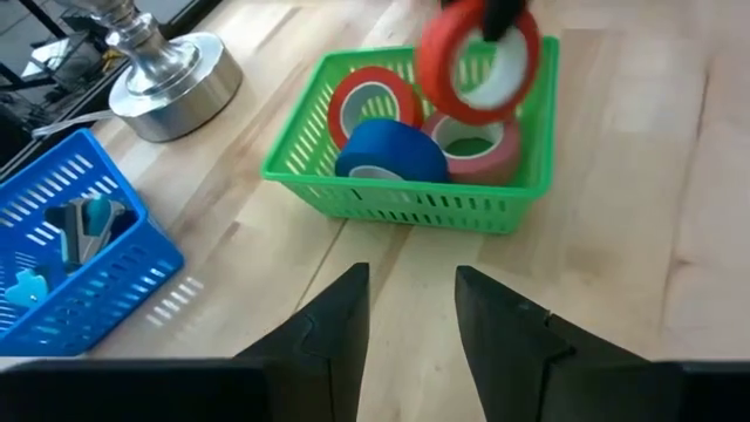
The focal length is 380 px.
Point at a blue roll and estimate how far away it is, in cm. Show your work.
Location: (389, 152)
Endpoints: (345, 146), (442, 152)
Span in the image = sqrt((442 - 345)^2 + (152 - 146)^2) = 97 px
Physical span ≈ 5.3 cm
Distance from the camera = focal length * physical span / span in the image = 380 * 5.3 / 97 = 20.8 cm
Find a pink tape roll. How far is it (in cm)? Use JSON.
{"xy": [488, 168], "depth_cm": 21.4}
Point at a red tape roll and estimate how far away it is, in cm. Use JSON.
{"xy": [373, 82], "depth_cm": 24.2}
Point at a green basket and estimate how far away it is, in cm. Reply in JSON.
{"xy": [466, 206], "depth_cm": 19.1}
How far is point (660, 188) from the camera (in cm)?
20.4
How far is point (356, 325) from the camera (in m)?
0.082
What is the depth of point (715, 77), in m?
0.234
